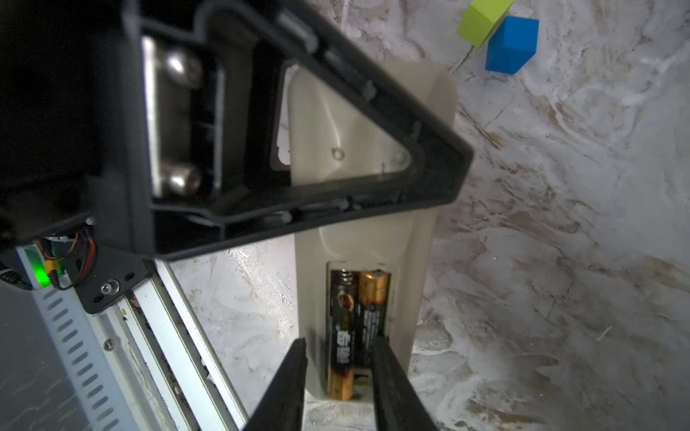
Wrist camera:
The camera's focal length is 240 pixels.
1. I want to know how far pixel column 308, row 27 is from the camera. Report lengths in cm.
5.0 centimeters
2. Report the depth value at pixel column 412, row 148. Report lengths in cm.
6.0 centimeters
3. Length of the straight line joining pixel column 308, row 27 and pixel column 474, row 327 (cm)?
25.4 centimeters
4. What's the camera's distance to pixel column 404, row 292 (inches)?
3.4 inches
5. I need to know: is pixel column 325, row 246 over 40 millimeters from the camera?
Yes
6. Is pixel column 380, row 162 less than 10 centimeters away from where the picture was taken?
Yes
